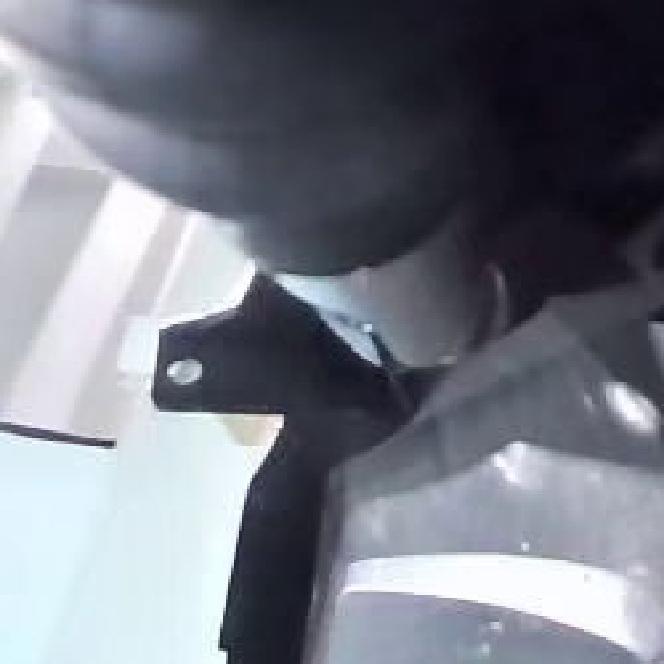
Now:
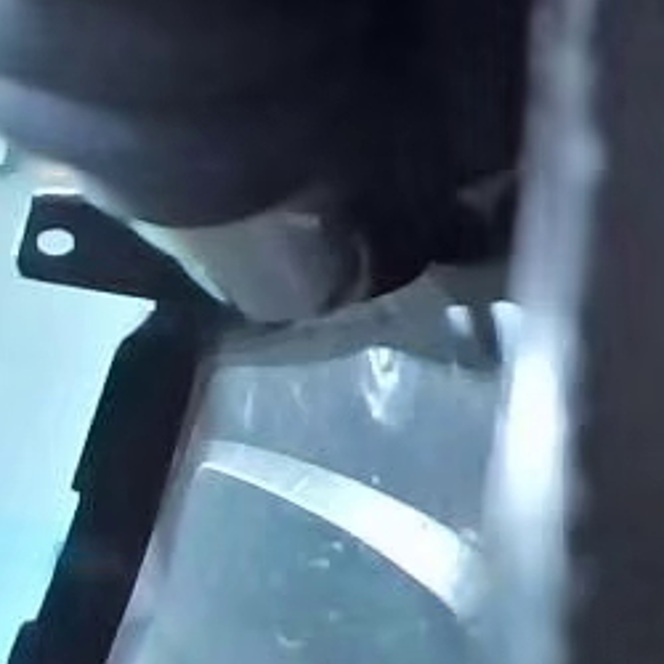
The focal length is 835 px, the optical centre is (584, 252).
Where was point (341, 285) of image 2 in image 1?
on the gripper
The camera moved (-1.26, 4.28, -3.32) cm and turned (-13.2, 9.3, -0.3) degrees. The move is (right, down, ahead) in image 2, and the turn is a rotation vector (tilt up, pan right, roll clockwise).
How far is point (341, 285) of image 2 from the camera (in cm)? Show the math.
Same point in image 1: it moves with the camera, so can't triangulate
Depth by eye ≈ 9.5 cm
